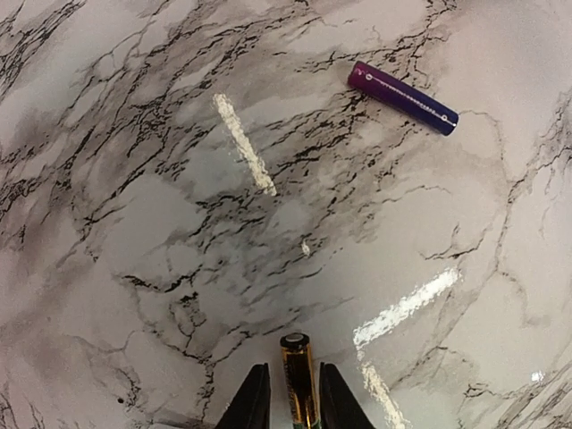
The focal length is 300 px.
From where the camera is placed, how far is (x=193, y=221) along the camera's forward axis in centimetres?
10.1

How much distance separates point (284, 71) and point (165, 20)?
58mm

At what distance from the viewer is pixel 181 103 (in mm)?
100

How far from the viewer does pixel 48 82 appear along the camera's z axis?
0.097 metres

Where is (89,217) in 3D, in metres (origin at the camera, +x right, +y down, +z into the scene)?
(-0.078, -0.001, 0.099)

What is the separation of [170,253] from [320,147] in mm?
64

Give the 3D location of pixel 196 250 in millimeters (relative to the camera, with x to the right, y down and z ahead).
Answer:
(-33, 10, 101)

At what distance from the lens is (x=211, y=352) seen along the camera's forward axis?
101mm

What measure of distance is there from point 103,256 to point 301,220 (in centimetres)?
7.6

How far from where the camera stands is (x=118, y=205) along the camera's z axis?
0.326ft

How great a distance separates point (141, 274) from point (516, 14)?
22.3 cm

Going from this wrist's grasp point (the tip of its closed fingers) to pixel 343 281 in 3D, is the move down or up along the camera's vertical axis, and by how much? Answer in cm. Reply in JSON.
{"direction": "up", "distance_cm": 3.2}

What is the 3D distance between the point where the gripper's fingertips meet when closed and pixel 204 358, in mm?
35

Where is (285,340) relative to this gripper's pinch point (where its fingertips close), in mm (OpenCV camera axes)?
(-3, -11, 9)

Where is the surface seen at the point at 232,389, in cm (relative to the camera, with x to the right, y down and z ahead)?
(-2.2, 6.4, 10.2)

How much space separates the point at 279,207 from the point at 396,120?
5.4 centimetres

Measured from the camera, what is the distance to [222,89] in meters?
0.101

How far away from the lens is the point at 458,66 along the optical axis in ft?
0.345

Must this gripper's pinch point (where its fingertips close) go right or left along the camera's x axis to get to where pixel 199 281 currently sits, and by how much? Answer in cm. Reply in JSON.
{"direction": "left", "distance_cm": 3.3}

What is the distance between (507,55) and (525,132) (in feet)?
0.132

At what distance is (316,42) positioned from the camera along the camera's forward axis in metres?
0.102

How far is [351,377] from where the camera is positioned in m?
0.104
